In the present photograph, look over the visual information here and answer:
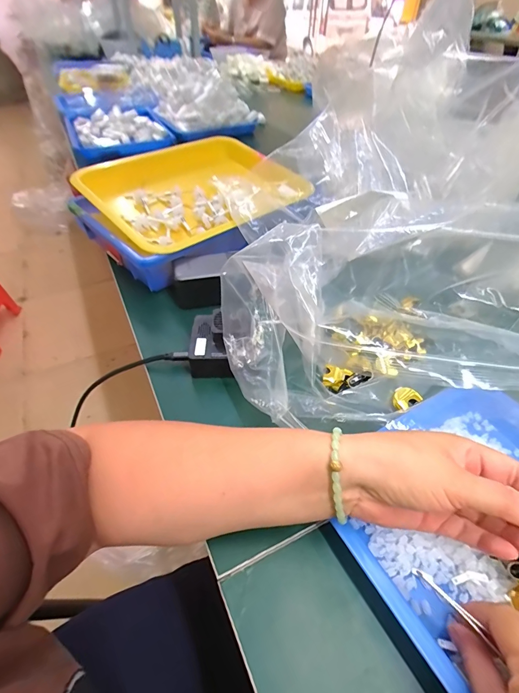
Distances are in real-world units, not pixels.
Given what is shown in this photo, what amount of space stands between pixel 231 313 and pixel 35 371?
127.5 cm

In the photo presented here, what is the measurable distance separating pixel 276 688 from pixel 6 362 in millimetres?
1542

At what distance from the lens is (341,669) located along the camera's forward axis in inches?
8.95

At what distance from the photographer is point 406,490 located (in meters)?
0.21

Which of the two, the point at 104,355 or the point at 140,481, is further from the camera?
the point at 104,355

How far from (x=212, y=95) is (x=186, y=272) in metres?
0.74

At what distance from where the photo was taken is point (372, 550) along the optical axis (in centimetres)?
27.1

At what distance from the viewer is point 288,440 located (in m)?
0.25

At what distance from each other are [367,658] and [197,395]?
27.0 cm

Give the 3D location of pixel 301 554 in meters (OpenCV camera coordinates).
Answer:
(0.033, 0.163, 0.274)

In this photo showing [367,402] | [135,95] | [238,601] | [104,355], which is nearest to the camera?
[238,601]

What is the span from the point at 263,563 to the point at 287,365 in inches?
7.00

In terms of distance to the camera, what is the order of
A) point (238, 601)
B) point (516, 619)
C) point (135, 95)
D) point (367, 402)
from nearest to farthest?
point (516, 619) → point (238, 601) → point (367, 402) → point (135, 95)

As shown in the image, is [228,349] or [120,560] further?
[120,560]

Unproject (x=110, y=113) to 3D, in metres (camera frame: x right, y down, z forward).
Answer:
(-0.408, -0.637, 0.960)

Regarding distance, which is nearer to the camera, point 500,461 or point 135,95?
point 500,461

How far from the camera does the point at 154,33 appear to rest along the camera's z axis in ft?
5.60

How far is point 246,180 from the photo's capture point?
56.2 cm

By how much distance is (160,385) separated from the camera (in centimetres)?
40.9

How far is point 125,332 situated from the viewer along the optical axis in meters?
1.38

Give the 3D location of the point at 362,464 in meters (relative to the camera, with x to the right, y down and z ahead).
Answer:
(0.066, 0.077, 0.227)

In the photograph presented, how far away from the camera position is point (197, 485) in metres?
0.24

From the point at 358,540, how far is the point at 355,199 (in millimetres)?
313
